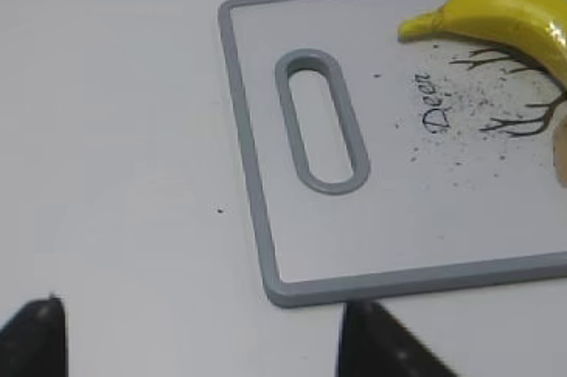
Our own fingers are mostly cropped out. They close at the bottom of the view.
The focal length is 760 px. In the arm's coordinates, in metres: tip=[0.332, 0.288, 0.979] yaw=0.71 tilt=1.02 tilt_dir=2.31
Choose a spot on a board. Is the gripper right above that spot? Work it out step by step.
Board: pixel (308, 256)
Going straight down, the gripper lands: below the picture
Error right in the picture: about 0.048 m
Error up in the picture: about 0.146 m
Picture right, in the arm's axes = (cos(yaw), sin(yaw)) = (cos(0.71), sin(0.71)) = (0.758, 0.652)
Picture up, in the arm's axes = (-sin(yaw), cos(yaw)) = (-0.652, 0.758)
Move = error right * picture right + error up * picture up = 0.048 * (0.758, 0.652) + 0.146 * (-0.652, 0.758) = (-0.059, 0.142) m
New position = tip + move = (0.332, 0.288) + (-0.059, 0.142) = (0.273, 0.430) m
Distance to move = sqrt((-0.059)^2 + 0.142^2) = 0.154 m
Lined up (within 0.02 m)? 0.154 >= 0.02, so no
